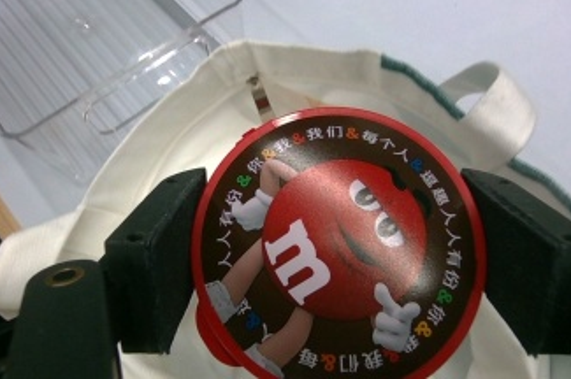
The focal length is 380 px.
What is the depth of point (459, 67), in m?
0.312
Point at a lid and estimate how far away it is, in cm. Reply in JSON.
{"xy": [339, 264], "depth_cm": 7.2}
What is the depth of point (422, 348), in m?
0.069
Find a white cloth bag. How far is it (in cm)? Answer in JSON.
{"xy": [183, 137], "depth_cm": 20.4}
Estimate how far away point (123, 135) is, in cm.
27.1
